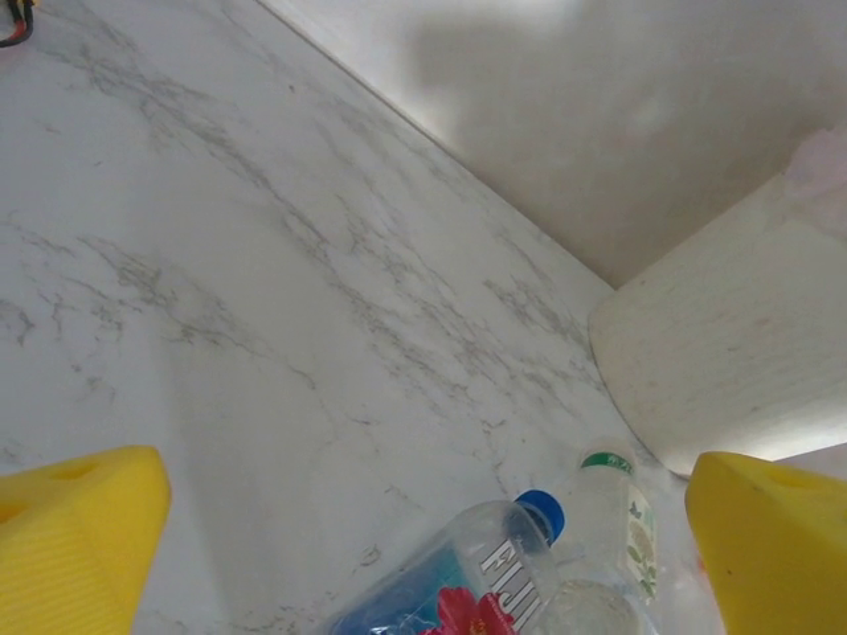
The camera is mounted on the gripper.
How far in front of the tool tip does the hibiscus-labelled bottle seen at (483, 576) sit along the gripper's axis, ignoring sideways offset? (Unit: mm) Leave out the unit. 70
Before approaching the hibiscus-labelled bottle seen at (483, 576), how far must I move horizontally and vertically to be lined up? (Unit: mm) Leave out the unit. Count right and up as positive. [24, -134]
